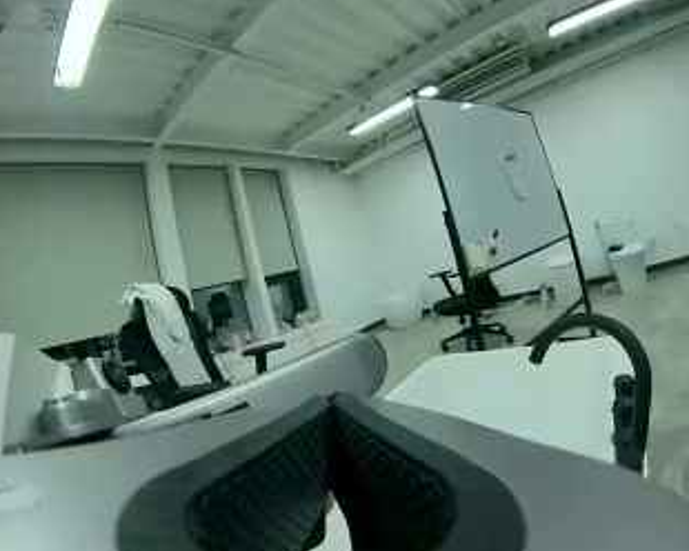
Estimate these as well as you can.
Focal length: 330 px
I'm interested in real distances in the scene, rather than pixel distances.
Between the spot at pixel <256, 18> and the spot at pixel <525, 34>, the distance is 2.82 m.
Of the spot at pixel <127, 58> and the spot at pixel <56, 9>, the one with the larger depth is the spot at pixel <127, 58>.
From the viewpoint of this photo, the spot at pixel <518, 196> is 1.73 m away.
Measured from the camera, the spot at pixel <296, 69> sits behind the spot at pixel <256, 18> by 0.98 m.
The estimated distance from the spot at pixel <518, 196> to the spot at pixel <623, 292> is 2.32 m.
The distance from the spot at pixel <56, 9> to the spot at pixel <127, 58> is 0.71 m.
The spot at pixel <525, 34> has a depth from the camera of 2.76 m.
